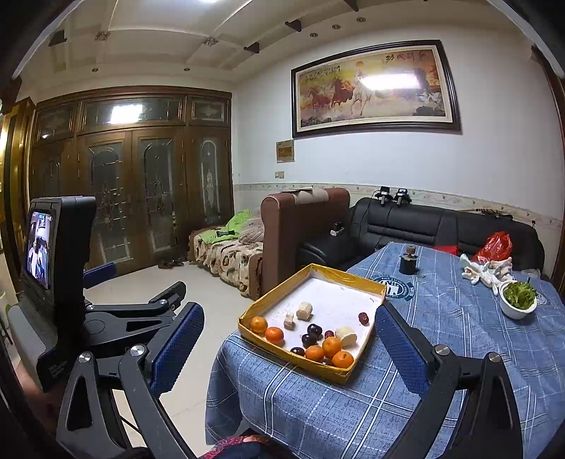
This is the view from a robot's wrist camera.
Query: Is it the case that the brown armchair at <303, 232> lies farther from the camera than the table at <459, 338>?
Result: yes
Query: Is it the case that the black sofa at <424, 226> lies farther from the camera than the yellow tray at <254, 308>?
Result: yes
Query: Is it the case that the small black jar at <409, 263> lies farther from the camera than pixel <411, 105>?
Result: no
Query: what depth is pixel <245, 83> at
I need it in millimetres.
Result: 2880 mm
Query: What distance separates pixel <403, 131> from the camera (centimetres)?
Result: 161.7 cm
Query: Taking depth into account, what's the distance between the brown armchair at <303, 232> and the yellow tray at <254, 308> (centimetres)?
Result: 134.5 cm
